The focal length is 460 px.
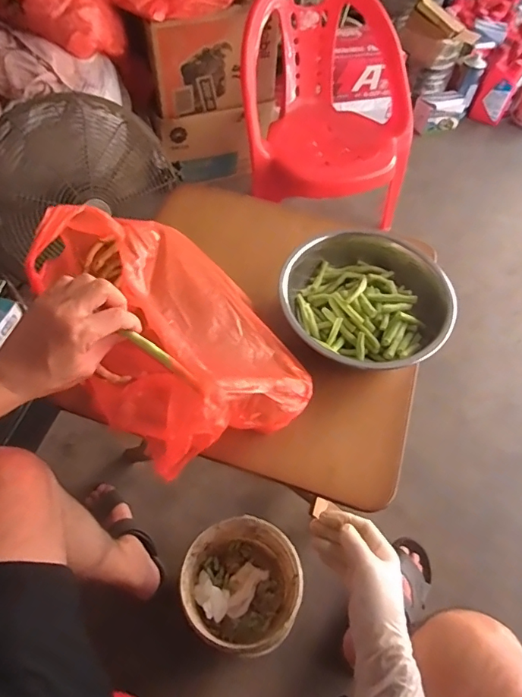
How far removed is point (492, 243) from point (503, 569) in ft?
3.361

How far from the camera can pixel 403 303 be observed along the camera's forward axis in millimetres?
677

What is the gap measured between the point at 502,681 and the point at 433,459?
0.708m

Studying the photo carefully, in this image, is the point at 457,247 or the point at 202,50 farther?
the point at 457,247

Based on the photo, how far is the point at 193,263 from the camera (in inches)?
24.68

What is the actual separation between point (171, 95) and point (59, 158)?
375mm

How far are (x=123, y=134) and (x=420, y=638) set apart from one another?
1233 mm

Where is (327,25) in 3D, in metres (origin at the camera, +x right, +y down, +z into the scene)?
(0.179, -0.873, 1.255)

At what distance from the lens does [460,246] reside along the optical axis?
150.5 centimetres

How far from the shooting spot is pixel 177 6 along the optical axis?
1.151 metres

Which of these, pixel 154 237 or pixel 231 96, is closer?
pixel 154 237

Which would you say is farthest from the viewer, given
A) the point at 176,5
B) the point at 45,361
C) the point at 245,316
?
the point at 176,5

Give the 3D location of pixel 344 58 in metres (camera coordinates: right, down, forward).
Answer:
(0.259, -0.904, 1.446)

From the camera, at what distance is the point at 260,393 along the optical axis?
504 millimetres

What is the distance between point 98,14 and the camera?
3.695 feet

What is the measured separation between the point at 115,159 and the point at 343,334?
0.886 meters

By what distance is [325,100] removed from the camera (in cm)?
138.8

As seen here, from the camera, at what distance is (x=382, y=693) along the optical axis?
16.10 inches

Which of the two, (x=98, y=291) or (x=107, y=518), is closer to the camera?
(x=98, y=291)

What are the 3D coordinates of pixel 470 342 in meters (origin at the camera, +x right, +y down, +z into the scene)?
(0.587, -0.018, 1.299)

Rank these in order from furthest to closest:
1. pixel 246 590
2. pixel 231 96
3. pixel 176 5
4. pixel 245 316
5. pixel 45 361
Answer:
pixel 231 96 → pixel 176 5 → pixel 246 590 → pixel 245 316 → pixel 45 361

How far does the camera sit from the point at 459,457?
3.598 feet

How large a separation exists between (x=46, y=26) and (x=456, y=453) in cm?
139.5
